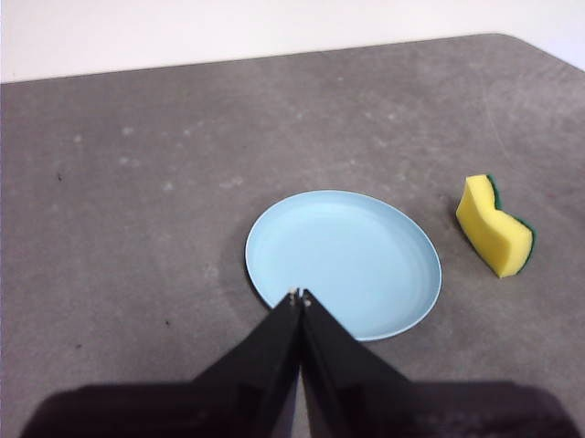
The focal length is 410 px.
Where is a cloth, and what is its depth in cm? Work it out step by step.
Location: (494, 228)
Endpoints: (463, 189), (524, 265)
Span in pixels = √((524 - 463)² + (265 - 189)²) = 97 px
Physical span ≈ 10.5 cm
Depth = focal length · physical span / span in pixels = 410 · 10.5 / 97 = 44.4 cm
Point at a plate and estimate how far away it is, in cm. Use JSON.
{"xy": [343, 262], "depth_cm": 44.6}
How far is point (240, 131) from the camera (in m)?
0.622
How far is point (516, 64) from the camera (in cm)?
92.7
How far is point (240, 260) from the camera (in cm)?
44.1
